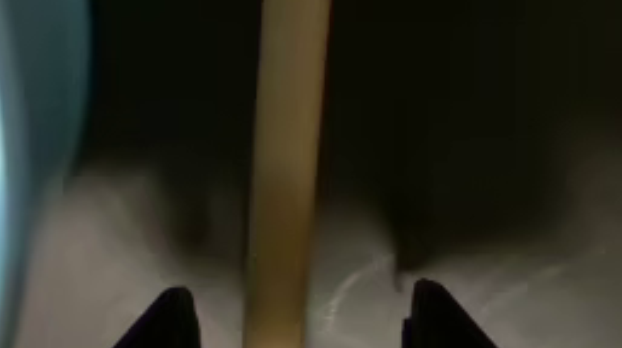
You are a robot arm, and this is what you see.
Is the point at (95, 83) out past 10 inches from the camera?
no

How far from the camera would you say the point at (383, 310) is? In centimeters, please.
Estimated at 11.3 centimeters.

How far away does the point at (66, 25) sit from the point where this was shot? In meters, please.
Roughly 0.098 meters from the viewpoint.

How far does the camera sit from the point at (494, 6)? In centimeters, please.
It's about 9.6 centimeters away.

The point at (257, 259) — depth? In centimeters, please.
10.1 centimeters, roughly.

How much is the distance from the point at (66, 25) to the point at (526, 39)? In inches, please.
~2.3 inches

